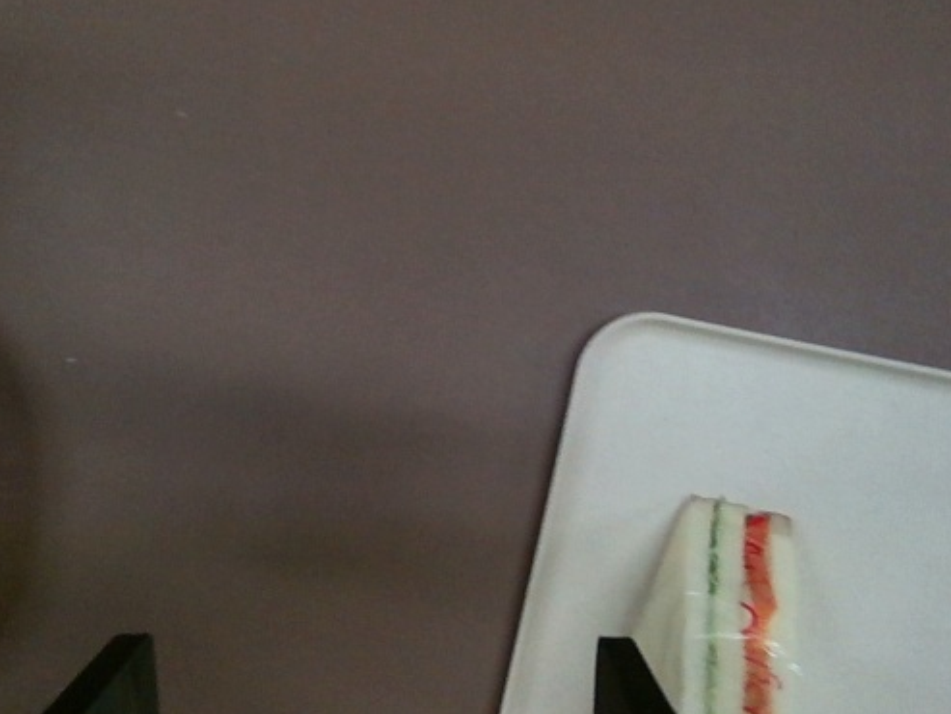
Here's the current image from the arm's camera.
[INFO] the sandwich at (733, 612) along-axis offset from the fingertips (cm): 15
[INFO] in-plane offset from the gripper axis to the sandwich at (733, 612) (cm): 14 right; 6 down
